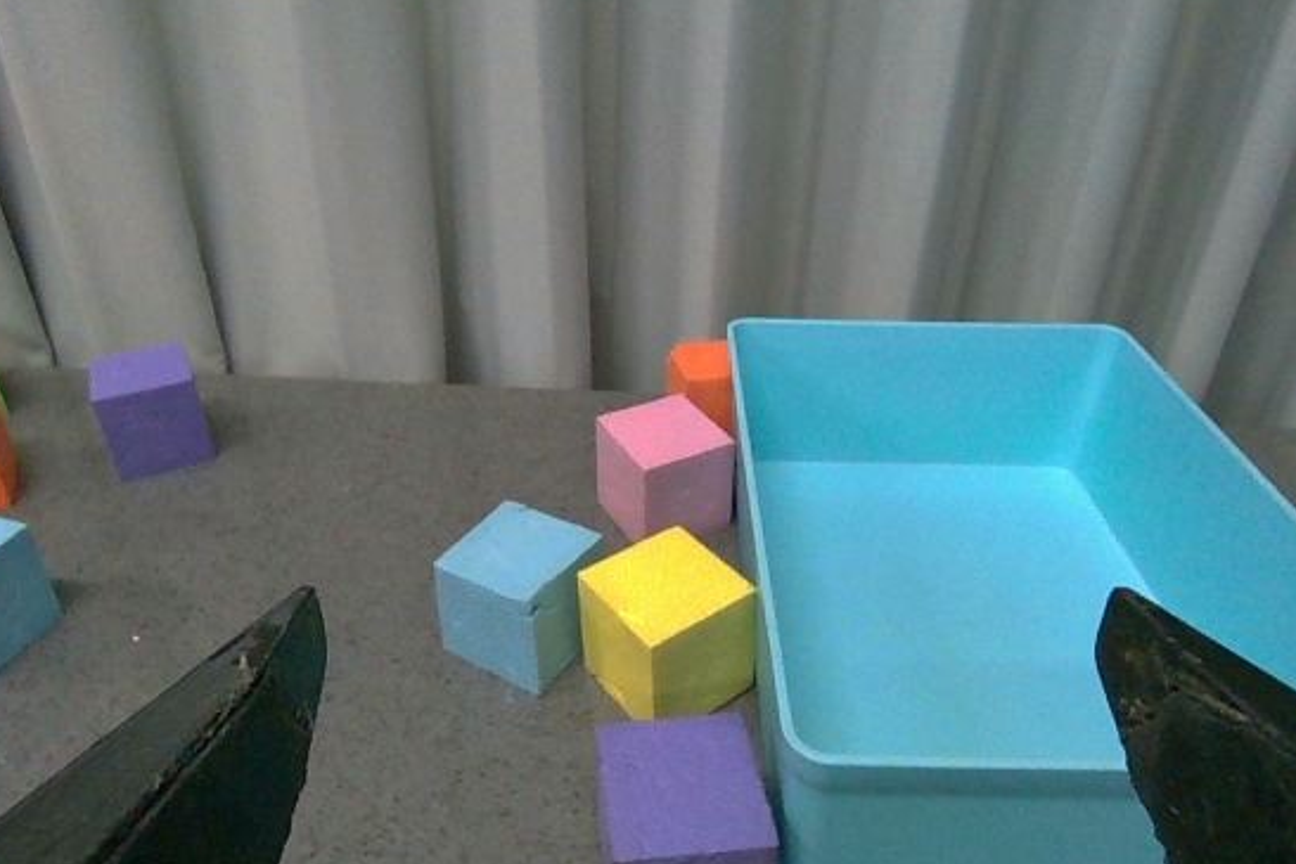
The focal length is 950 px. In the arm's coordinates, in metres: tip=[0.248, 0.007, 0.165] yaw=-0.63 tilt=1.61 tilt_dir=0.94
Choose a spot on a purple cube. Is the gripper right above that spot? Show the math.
Purple cube: at (690, 834)
Where the gripper would land: below the image
Offset right in the image ≈ 0.013 m
Offset up in the image ≈ 0.135 m
Image right, in the arm's axes = (cos(yaw), sin(yaw)) = (cos(-0.63), sin(-0.63)) = (0.808, -0.589)
Image up, in the arm's axes = (-sin(yaw), cos(yaw)) = (0.589, 0.808)
Move = offset right × image right + offset up × image up = 0.013 × (0.808, -0.589) + 0.135 × (0.589, 0.808) = (0.090, 0.101) m
New position = tip + move = (0.248, 0.007) + (0.090, 0.101) = (0.338, 0.108) m
Length of the move = √(0.090² + 0.101²) = 0.135 m
Lined up (within 0.02 m)? 0.135 ≥ 0.02, so no
